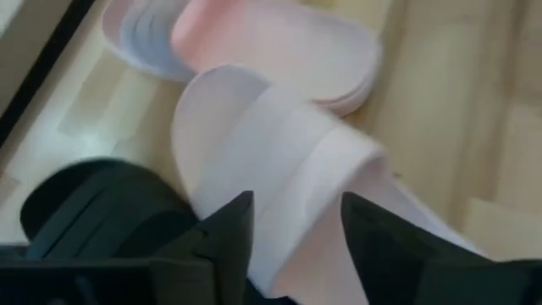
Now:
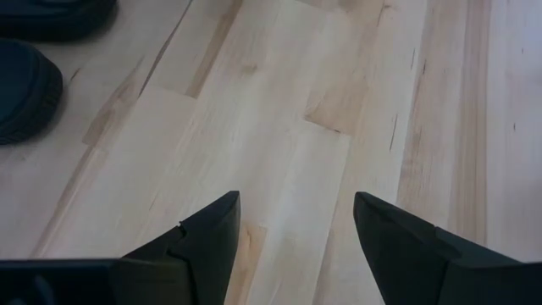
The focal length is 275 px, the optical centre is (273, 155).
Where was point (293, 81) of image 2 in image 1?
out of view
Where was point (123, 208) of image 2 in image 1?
out of view
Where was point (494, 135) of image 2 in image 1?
out of view
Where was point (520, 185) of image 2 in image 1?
out of view
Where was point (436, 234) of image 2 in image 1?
on the gripper
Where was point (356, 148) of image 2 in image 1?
out of view
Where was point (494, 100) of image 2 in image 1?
out of view
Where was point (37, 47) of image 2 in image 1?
out of view
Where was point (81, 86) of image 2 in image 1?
out of view
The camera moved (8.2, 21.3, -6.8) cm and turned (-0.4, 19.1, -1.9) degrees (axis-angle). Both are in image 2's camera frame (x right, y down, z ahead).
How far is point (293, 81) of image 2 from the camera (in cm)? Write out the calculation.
In image 1: out of view, so can't triangulate
Depth by eye ≈ 24.1 cm
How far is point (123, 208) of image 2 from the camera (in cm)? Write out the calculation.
In image 1: out of view, so can't triangulate
Depth by eye ≈ 19.2 cm
